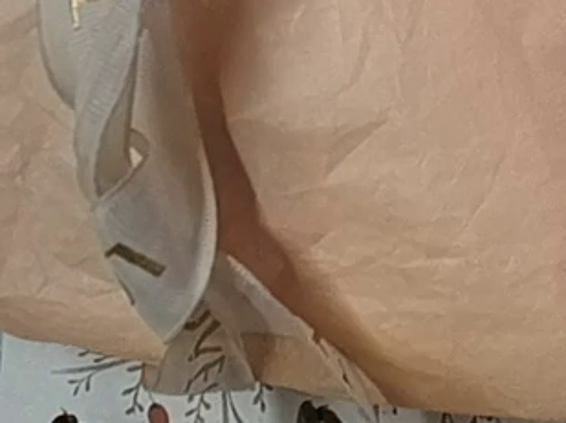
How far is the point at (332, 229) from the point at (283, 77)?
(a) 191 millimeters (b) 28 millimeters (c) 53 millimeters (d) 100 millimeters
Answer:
b
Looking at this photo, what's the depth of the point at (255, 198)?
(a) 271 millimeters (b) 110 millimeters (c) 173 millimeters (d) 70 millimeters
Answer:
b
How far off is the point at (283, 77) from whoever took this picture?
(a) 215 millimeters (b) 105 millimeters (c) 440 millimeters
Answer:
b
